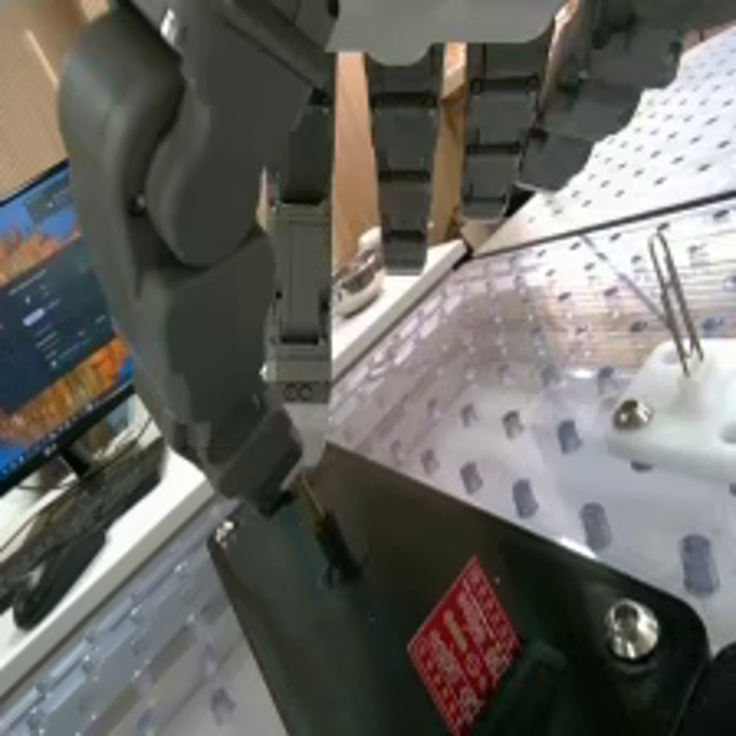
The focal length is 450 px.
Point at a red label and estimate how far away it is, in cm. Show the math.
Position in the image: (464, 645)
Opposite edges: (429, 621), (502, 672)
Apparent size = √((502 - 429)² + (672 - 621)²) = 89 px
Actual size ≈ 1.8 cm
Depth = focal length · actual size / apparent size = 450 · 1.8 / 89 = 9.1 cm
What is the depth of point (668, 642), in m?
0.082
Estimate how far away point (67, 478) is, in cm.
104.3
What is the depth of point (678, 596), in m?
0.095
